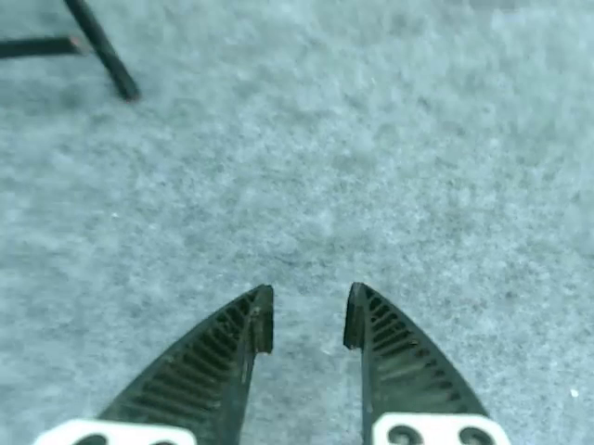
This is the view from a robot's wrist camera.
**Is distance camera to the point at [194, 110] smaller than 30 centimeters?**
Yes.

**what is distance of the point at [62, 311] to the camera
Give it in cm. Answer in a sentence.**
Along the camera's viewing axis, the point at [62, 311] is 13.1 centimeters out.

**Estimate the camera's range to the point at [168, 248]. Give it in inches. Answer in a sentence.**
The distance from the camera to the point at [168, 248] is 5.2 inches.

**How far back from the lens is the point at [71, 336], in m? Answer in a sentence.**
The point at [71, 336] sits 0.132 meters from the camera.

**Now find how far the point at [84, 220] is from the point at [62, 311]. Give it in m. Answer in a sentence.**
distance from the point at [62, 311] to the point at [84, 220] is roughly 0.030 meters

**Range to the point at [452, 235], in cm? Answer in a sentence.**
The distance from the camera to the point at [452, 235] is 13.6 centimeters.

